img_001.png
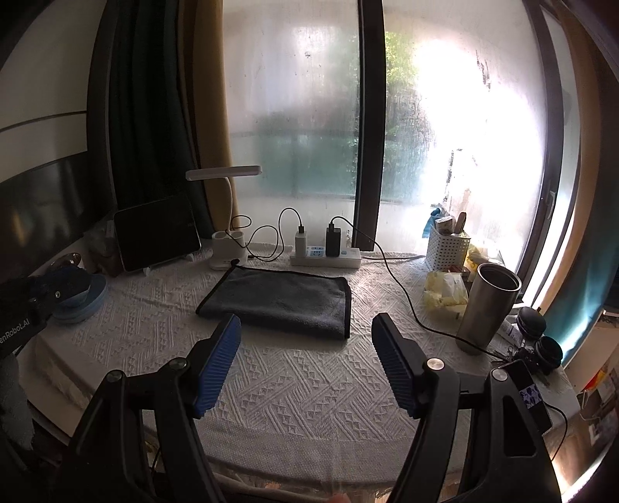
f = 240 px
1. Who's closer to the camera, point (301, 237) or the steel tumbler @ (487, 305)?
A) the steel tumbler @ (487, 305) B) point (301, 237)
A
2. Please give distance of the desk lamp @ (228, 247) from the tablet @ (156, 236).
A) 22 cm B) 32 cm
A
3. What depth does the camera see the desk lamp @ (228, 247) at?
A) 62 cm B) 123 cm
A
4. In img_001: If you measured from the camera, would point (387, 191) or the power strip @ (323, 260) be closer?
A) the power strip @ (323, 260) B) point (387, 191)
A
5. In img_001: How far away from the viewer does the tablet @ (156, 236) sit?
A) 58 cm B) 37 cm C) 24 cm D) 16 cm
A
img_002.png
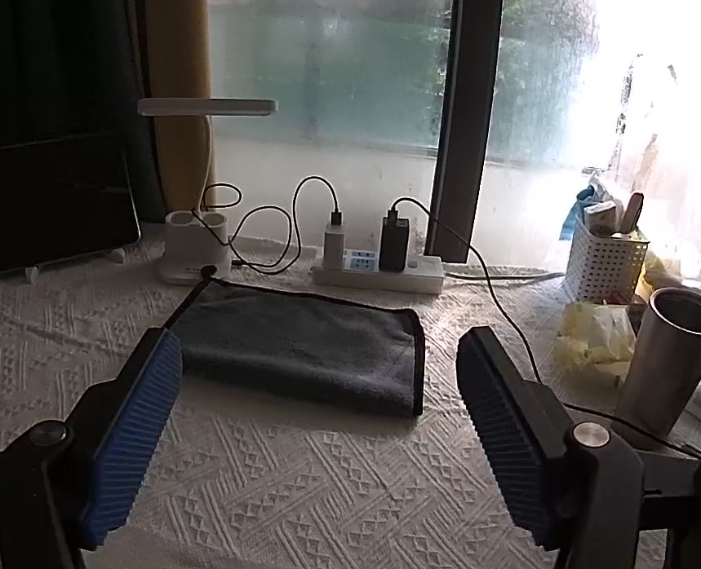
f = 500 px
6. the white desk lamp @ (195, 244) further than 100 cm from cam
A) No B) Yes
A
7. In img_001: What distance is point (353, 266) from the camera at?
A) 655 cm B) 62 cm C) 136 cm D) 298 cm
B
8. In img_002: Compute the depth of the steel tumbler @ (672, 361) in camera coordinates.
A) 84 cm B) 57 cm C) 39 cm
C
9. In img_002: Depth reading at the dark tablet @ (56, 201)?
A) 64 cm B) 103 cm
A
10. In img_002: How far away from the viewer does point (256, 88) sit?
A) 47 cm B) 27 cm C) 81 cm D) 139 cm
C
